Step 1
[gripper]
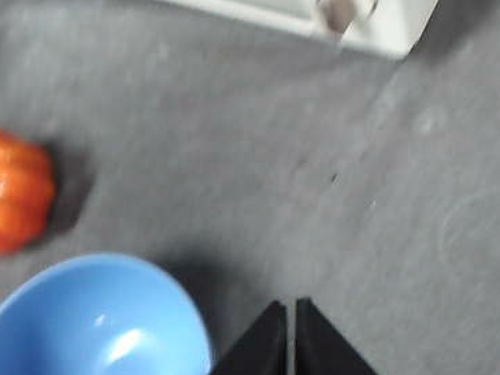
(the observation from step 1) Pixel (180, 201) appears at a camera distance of 15.4 inches.
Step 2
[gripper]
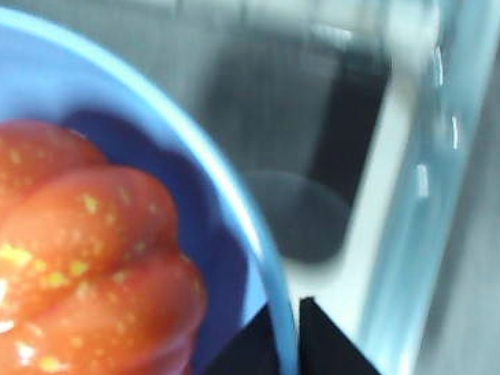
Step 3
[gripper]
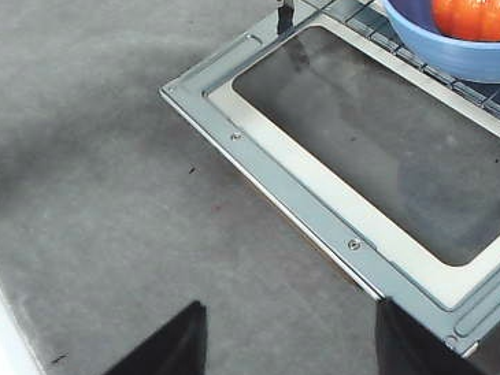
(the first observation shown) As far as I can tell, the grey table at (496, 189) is 13.0 inches from the camera.
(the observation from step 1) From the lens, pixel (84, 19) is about 18.9 inches away.
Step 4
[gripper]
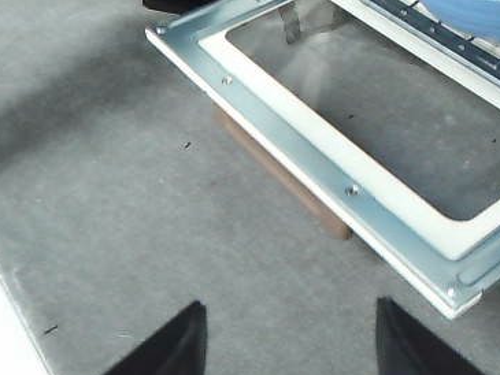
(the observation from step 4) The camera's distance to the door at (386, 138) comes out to 16.5 inches.
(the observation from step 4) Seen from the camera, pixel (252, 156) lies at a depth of 17.3 inches.
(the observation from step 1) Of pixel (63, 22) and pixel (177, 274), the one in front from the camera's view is pixel (177, 274).
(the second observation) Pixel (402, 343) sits 8.2 inches from the camera.
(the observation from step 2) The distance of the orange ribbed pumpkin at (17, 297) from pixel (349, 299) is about 5.3 inches.
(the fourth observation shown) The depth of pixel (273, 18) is 19.4 inches.
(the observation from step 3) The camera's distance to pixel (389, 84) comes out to 18.3 inches.
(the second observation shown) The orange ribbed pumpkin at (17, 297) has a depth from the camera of 4.1 inches.
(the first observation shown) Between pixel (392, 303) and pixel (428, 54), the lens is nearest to pixel (392, 303).
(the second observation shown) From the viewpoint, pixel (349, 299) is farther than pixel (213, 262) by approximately 2.7 inches.
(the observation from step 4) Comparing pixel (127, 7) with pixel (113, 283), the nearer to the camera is pixel (113, 283).
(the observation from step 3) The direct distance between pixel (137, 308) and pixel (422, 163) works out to 8.4 inches.
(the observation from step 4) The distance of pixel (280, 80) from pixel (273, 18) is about 2.2 inches.
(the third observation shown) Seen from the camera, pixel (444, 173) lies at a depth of 16.0 inches.
